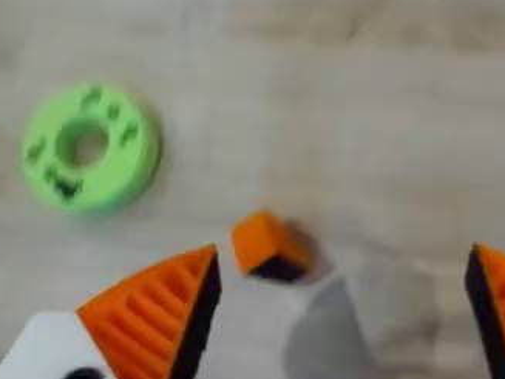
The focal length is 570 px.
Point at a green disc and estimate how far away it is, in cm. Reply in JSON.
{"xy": [85, 186], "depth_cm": 35.7}
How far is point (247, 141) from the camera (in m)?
0.37
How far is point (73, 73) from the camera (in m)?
0.40
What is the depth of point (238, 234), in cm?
28.0
